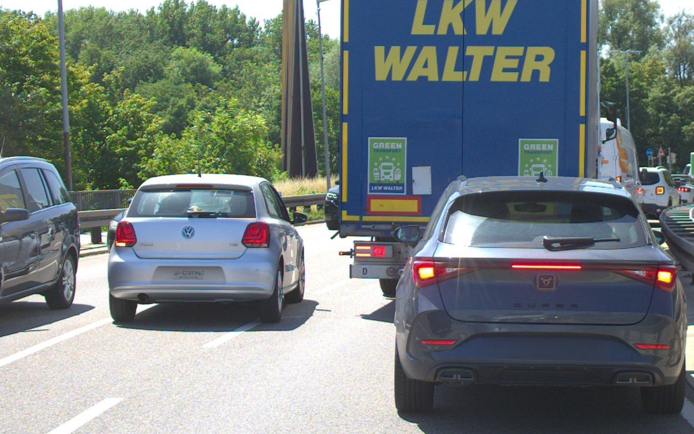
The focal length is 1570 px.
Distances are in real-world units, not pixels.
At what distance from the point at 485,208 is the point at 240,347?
4.40m

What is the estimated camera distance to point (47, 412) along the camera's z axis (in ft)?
31.4

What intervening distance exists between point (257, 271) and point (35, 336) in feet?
6.99

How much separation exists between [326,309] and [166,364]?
16.2 ft

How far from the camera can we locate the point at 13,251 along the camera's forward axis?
47.6 ft

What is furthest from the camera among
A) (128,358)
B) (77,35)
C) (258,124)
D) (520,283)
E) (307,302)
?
(258,124)

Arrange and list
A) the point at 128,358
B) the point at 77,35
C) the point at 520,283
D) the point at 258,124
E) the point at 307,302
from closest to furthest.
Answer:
the point at 520,283 < the point at 128,358 < the point at 307,302 < the point at 77,35 < the point at 258,124

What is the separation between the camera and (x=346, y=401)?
32.9 feet

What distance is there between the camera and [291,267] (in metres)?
15.4

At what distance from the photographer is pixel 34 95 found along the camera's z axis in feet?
122

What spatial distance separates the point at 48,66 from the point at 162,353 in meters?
28.1

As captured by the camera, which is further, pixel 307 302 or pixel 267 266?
pixel 307 302

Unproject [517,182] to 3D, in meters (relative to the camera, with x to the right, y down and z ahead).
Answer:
(1.03, -0.21, 9.39)

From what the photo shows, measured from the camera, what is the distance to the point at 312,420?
9.28 m

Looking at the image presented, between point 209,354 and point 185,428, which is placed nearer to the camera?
point 185,428

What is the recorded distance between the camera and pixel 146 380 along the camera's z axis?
433 inches

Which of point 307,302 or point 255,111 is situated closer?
point 307,302

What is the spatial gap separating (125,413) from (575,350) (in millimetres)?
2821

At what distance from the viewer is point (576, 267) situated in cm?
850

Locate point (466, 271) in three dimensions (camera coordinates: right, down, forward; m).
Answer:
(0.66, 0.30, 8.67)

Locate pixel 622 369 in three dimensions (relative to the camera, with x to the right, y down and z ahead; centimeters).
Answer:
(148, 81, 842)

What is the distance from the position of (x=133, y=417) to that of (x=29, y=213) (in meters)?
6.13

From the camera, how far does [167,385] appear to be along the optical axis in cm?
1084
